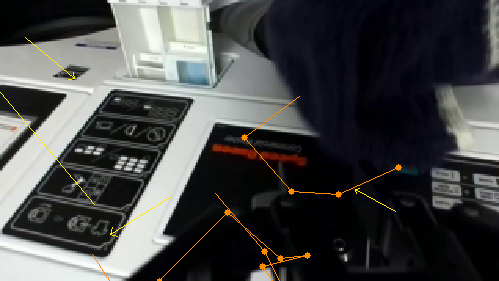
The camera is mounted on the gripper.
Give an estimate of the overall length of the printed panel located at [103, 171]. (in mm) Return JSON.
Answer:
{"result_mm": 196}
